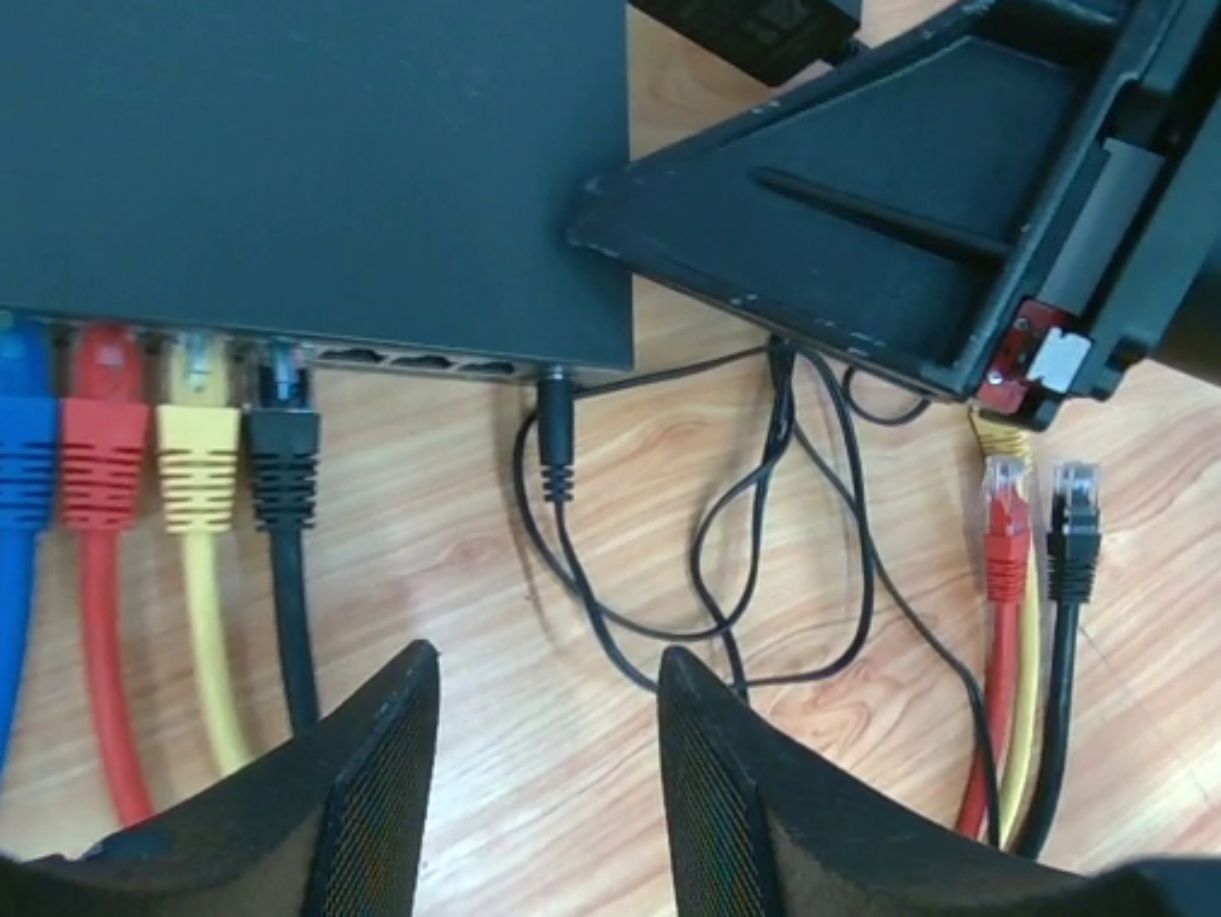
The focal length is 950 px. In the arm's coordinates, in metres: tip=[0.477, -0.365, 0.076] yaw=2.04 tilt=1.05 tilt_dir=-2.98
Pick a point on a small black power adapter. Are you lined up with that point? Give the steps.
Small black power adapter: pixel (773, 18)
Where the gripper would land if lowered vertically: (419, 672)
Error right in the picture ≈ 0.075 m
Error up in the picture ≈ 0.158 m
Picture right, in the arm's axes = (cos(yaw), sin(yaw)) = (cos(2.04), sin(2.04)) = (-0.452, 0.892)
Picture up, in the arm's axes = (-sin(yaw), cos(yaw)) = (-0.892, -0.452)
Move = error right * picture right + error up * picture up = 0.075 * (-0.452, 0.892) + 0.158 * (-0.892, -0.452) = (-0.175, -0.005) m
Goal = tip + move = (0.477, -0.365) + (-0.175, -0.005) = (0.302, -0.370) m
Length of the move = sqrt((-0.175)^2 + (-0.005)^2) = 0.175 m
Lined up (within 0.02 m)? 0.175 >= 0.02, so no
